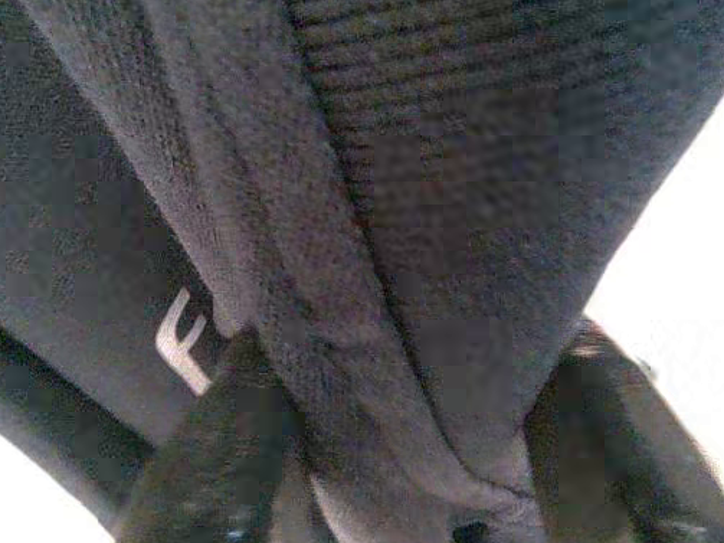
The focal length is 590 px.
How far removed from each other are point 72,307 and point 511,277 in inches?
3.98

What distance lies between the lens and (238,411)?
0.066 meters

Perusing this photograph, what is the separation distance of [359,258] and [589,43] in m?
0.030

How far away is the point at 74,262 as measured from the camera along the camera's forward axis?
0.390 ft

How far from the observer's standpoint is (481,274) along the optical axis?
61mm

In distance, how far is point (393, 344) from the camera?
0.218 ft

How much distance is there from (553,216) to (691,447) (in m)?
0.029

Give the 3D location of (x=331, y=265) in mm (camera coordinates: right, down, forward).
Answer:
(-3, -1, 62)

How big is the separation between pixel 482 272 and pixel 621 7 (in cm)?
2.7

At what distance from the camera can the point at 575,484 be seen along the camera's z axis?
0.067 m

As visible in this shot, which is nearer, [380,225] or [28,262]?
[380,225]

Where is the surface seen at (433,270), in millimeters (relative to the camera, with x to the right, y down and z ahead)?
(8, 0, 61)

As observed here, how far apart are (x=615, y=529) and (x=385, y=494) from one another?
41mm

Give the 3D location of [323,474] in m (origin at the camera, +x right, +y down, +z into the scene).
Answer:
(-0.006, 0.030, 0.083)

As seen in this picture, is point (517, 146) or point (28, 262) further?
point (28, 262)

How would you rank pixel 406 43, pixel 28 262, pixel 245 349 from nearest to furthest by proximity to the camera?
pixel 406 43
pixel 245 349
pixel 28 262

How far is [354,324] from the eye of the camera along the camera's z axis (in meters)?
0.065

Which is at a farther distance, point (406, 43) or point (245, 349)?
point (245, 349)

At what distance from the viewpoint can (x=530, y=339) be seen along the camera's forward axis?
6.6cm

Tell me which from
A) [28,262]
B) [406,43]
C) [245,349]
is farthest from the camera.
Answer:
[28,262]

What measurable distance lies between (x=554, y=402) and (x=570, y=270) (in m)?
0.020

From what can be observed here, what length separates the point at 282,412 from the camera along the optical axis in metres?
0.067

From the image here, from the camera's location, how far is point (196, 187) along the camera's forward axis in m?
0.065
